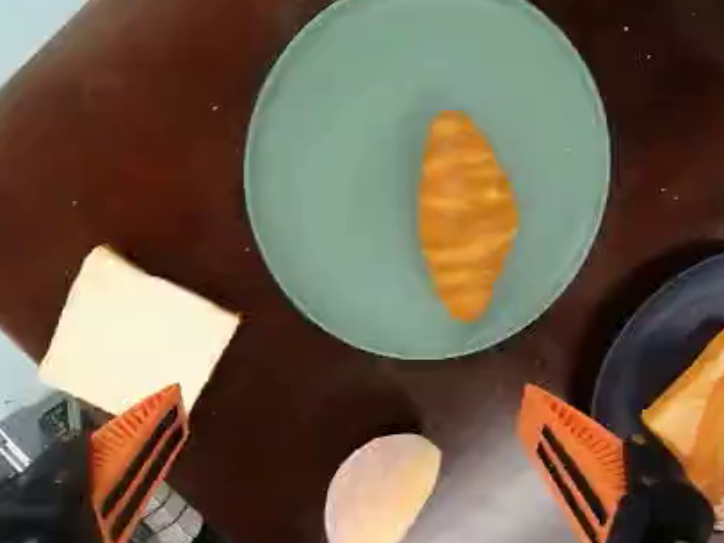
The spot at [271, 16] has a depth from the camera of 302 millimetres.
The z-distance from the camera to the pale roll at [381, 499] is 289 millimetres.
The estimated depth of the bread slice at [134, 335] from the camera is 296 millimetres.
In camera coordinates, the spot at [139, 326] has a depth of 295 millimetres.
